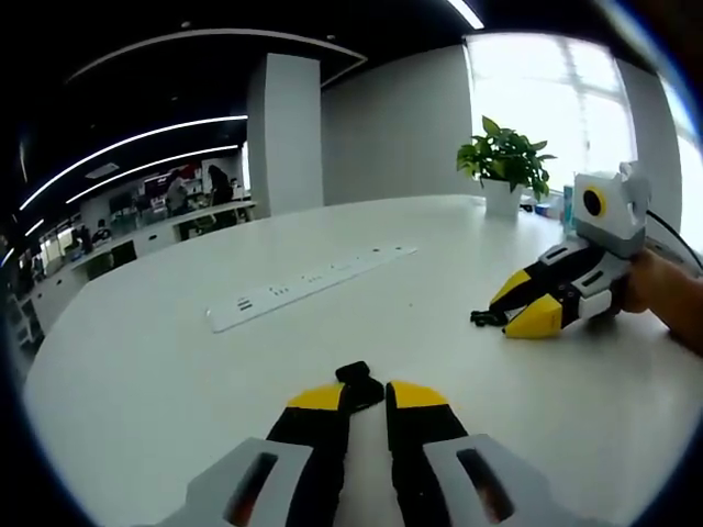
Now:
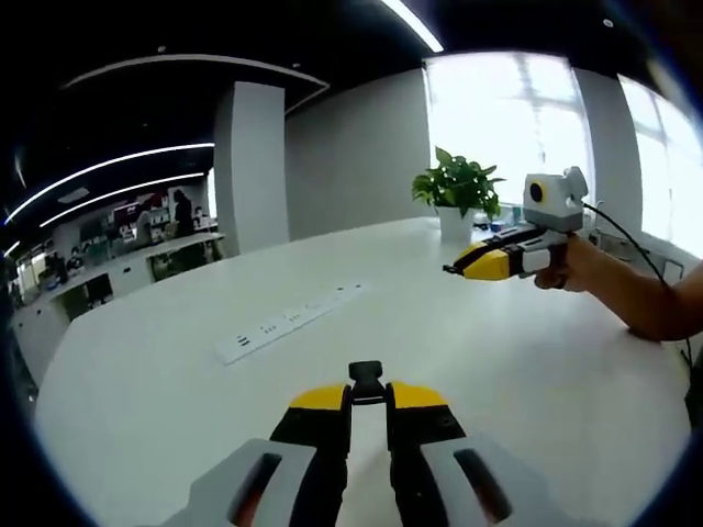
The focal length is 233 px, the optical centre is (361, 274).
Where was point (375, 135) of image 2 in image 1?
[415, 109]
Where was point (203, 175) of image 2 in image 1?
[238, 147]
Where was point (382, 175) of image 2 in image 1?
[423, 150]
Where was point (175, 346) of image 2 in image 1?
[169, 308]
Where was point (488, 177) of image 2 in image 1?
[538, 153]
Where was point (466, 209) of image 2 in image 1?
[515, 184]
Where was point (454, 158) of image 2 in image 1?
[501, 130]
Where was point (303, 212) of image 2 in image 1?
[340, 184]
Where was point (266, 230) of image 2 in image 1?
[300, 200]
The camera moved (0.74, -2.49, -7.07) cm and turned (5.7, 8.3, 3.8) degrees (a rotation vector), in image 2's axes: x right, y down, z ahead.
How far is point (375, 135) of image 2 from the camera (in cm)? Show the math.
In image 1: (415, 109)
Lens distortion: too large to triangulate
Depth ~ 240.6 cm
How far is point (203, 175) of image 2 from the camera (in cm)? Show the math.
In image 1: (238, 147)
Lens distortion: too large to triangulate
Depth ~ 428.5 cm
